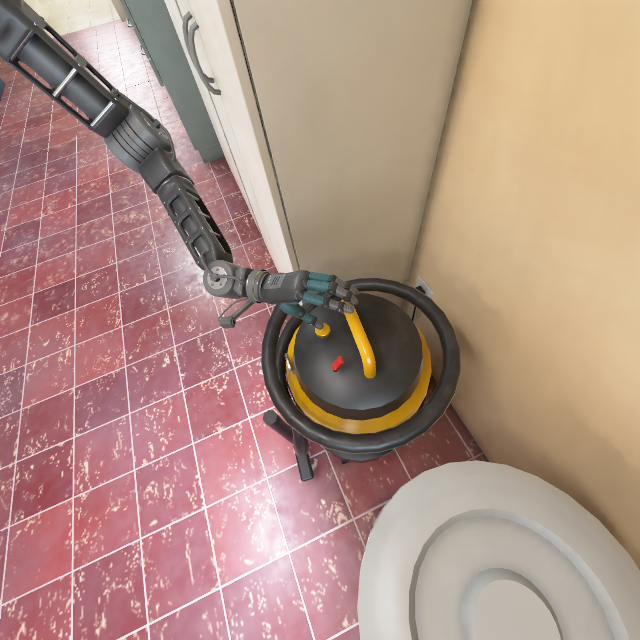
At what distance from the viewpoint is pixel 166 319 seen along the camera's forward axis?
1.502m

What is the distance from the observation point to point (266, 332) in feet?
2.302

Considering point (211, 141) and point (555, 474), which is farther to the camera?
point (211, 141)

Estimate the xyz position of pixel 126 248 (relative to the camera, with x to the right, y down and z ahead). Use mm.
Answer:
(-1134, -419, 1790)

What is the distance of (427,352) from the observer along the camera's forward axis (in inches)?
27.98

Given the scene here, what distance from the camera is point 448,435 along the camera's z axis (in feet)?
3.636

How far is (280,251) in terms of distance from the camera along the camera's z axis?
922 millimetres

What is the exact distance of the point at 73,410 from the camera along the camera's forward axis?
1313 mm

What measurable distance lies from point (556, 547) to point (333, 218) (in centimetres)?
69.0

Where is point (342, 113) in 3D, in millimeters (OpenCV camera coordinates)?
(39, -357, 528)

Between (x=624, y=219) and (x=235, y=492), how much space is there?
123.5cm

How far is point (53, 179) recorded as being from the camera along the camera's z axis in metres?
2.248

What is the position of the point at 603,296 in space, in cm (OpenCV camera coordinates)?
(43.6, -3.6, 47.0)

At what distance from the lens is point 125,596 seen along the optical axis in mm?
973

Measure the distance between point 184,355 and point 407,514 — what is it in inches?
47.39

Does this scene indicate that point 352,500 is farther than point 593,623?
Yes

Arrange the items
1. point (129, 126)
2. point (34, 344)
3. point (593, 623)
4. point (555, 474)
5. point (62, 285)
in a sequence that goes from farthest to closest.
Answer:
point (62, 285) > point (34, 344) > point (555, 474) > point (129, 126) > point (593, 623)

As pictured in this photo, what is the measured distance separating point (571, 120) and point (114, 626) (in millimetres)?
1642

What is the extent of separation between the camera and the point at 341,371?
612 mm

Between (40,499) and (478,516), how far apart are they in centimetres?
150.8

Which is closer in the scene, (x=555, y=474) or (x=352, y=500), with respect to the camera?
(x=555, y=474)

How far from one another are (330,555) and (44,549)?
0.997 metres

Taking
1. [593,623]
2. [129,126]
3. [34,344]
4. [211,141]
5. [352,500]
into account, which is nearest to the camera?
[593,623]
